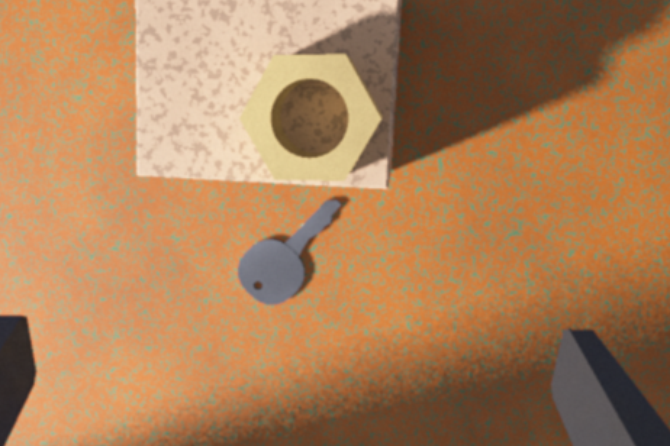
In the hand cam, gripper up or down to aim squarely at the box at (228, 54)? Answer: Up
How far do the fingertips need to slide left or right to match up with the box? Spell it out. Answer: Twenty-five millimetres to the left
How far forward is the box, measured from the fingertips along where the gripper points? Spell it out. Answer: One hundred fifty-three millimetres
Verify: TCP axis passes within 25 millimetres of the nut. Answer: Yes
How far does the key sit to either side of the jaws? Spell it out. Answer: Nine millimetres to the left
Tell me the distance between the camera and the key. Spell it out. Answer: Three hundred twenty-five millimetres
